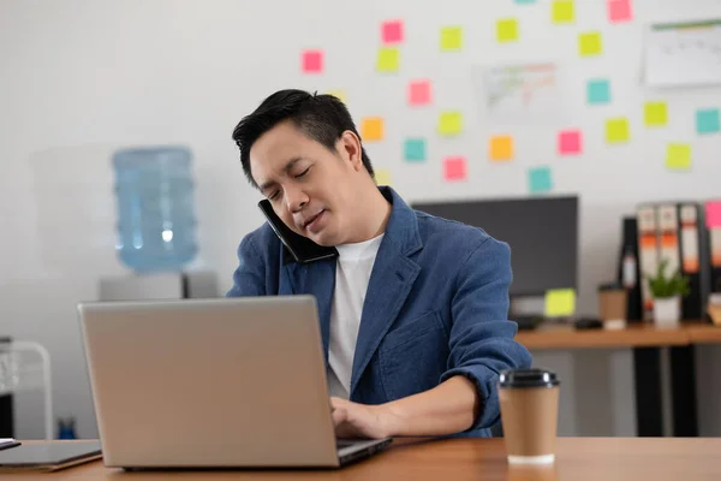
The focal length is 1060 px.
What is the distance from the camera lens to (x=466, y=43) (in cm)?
371

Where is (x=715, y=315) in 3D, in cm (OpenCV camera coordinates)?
(105, 22, 313)

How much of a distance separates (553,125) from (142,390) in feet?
8.73

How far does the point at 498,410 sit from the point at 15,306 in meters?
3.09

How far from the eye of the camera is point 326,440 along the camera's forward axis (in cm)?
115

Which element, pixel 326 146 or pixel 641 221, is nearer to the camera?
pixel 326 146

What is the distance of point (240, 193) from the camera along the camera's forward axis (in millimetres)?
3922

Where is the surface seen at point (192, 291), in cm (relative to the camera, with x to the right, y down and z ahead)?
(-59, 18, 372)

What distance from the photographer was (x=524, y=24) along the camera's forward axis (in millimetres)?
3664

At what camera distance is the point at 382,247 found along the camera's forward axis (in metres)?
1.74

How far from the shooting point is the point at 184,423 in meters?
1.19

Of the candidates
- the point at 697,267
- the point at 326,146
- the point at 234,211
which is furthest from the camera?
the point at 234,211

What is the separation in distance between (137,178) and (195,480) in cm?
298

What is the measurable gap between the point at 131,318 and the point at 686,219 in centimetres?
249

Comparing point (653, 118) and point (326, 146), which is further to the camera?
point (653, 118)

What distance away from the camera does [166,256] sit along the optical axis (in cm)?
399

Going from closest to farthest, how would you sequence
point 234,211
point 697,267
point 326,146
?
1. point 326,146
2. point 697,267
3. point 234,211

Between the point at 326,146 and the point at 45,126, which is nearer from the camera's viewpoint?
the point at 326,146

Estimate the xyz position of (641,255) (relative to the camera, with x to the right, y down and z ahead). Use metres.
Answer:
(0.89, 0.05, 3.35)

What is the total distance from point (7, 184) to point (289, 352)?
3.31 m

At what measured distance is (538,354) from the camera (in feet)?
12.0

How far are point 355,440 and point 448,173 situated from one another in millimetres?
2469

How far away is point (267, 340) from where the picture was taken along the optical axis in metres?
1.13
